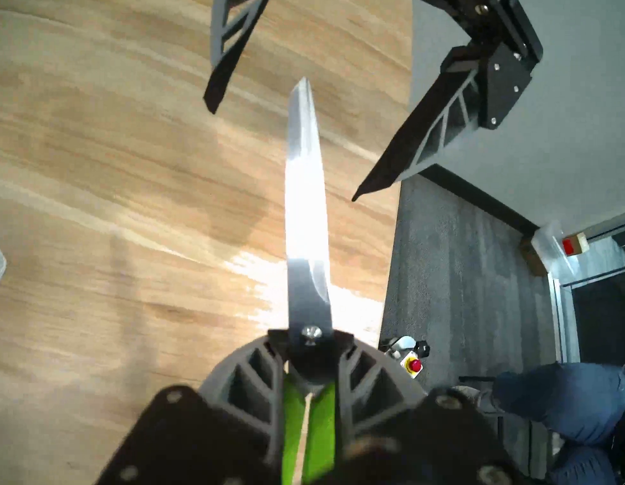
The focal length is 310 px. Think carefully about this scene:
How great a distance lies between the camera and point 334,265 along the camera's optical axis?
0.260m

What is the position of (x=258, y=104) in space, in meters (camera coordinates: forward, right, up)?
(0.285, -0.049, 0.129)

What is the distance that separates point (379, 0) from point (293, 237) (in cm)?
56.0

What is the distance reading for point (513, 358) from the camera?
56.59 inches

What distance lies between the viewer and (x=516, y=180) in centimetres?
149.5

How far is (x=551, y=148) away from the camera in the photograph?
4.135ft

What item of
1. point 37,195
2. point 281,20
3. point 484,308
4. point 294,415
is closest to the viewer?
point 294,415

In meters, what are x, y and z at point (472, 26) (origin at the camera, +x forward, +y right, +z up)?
(0.137, 0.078, 0.106)

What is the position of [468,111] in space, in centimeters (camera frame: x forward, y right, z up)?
(14.0, 7.4, 6.2)

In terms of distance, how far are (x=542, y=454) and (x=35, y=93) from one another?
2.099 metres

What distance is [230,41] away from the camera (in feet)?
1.003

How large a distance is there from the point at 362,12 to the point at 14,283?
1.741 feet

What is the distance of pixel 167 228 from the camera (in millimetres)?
211

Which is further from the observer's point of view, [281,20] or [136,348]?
[281,20]

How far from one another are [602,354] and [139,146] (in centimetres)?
237.6

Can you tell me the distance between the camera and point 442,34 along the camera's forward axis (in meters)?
0.950

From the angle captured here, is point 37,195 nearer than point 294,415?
No

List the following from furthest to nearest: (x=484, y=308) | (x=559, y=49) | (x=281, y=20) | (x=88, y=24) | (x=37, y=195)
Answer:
1. (x=484, y=308)
2. (x=559, y=49)
3. (x=281, y=20)
4. (x=88, y=24)
5. (x=37, y=195)

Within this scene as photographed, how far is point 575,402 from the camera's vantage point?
2.231 ft

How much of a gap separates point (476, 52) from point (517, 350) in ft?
5.839

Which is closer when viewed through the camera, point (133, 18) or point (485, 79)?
point (485, 79)

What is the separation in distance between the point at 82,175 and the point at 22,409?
0.498 feet

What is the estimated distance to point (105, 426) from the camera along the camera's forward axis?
0.155 metres
